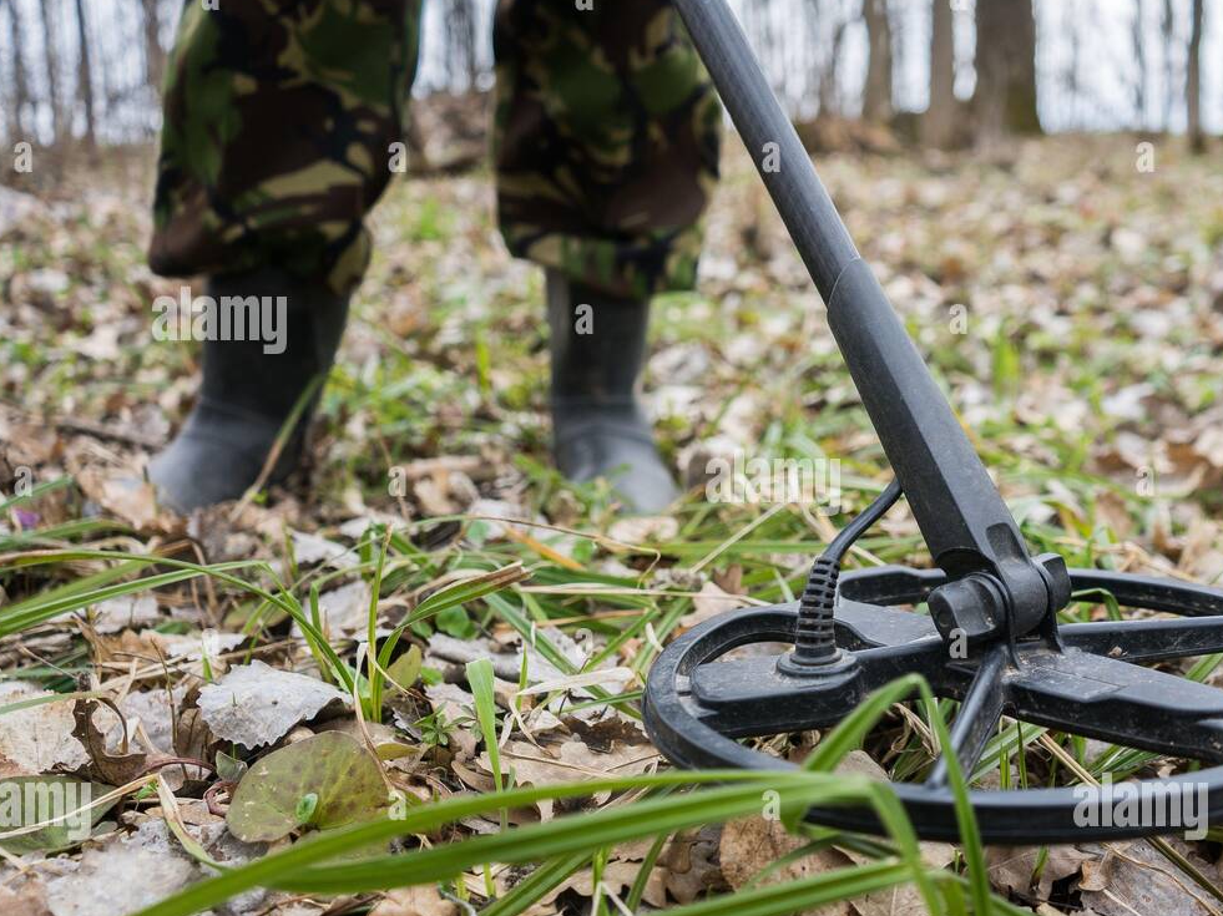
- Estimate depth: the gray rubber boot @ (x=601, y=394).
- I'd estimate 4.5ft.
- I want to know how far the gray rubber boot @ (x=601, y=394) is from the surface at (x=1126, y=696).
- Looks like 2.4ft.
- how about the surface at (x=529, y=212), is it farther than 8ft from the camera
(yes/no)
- No.
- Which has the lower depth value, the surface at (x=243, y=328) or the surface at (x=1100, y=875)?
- The surface at (x=1100, y=875) is nearer.
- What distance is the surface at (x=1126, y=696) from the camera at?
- 2.4ft from the camera.
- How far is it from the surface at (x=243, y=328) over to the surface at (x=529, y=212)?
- roughly 0.9ft
